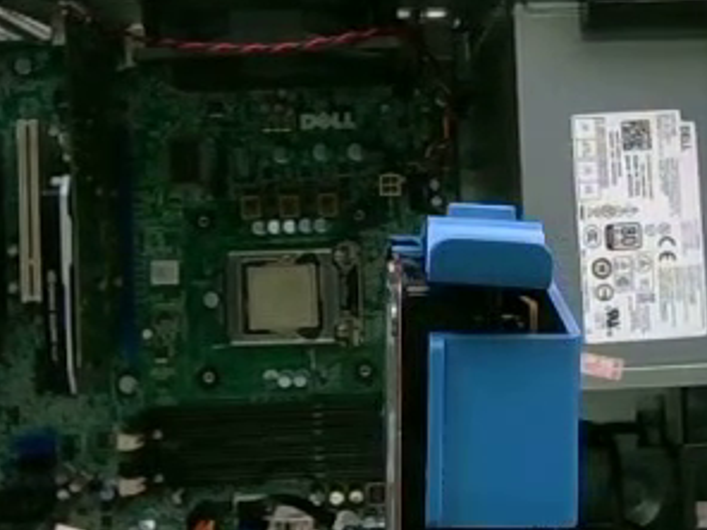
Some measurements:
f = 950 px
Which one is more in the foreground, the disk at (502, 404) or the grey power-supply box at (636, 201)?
The disk is the nearer one.

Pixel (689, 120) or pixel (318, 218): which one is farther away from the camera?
That would be pixel (318, 218).

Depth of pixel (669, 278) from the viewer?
Roughly 0.315 metres from the viewpoint.

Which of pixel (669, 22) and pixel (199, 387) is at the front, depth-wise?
Looks like pixel (669, 22).

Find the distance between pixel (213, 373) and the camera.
Maybe 0.461 metres.

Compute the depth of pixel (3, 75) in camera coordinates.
It's about 0.458 metres away.

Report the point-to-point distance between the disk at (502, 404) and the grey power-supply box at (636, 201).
They're about 0.212 metres apart.

